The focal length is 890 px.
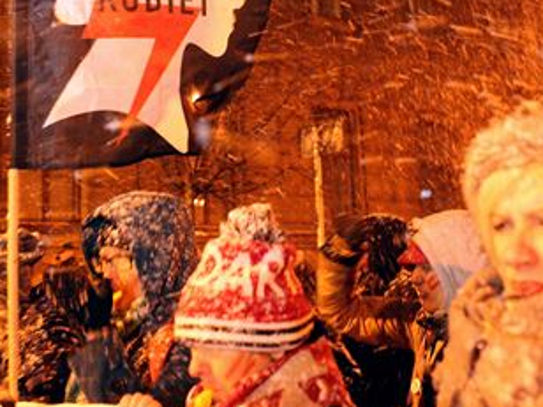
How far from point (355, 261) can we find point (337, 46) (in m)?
13.9

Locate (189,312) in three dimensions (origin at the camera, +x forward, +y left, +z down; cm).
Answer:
(257, 24, 31)

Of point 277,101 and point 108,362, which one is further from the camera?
point 277,101

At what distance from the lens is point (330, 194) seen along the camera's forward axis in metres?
18.6

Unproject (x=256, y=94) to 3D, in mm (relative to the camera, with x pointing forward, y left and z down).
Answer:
(16605, 284, -2058)

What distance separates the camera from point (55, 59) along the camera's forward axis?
3739 mm

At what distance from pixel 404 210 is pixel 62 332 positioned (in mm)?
15650

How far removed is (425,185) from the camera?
19.3 m

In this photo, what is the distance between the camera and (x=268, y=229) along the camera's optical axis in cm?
264

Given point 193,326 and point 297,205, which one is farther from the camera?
point 297,205

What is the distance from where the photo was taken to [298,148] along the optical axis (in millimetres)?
17059

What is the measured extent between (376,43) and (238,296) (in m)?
16.6

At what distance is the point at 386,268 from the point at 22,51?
2252 mm

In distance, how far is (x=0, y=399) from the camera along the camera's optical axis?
3.10m

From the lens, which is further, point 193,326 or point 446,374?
point 193,326

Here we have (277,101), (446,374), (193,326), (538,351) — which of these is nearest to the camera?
(538,351)

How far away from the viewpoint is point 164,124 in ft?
12.9

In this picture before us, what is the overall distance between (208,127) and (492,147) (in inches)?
535

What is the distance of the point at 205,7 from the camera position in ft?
13.1

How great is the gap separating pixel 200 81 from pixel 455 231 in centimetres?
129

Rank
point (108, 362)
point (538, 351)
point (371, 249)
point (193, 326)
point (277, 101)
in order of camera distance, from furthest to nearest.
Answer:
point (277, 101), point (371, 249), point (108, 362), point (193, 326), point (538, 351)

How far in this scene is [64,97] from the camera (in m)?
3.71

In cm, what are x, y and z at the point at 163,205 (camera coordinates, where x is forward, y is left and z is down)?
(378, 46, 1)
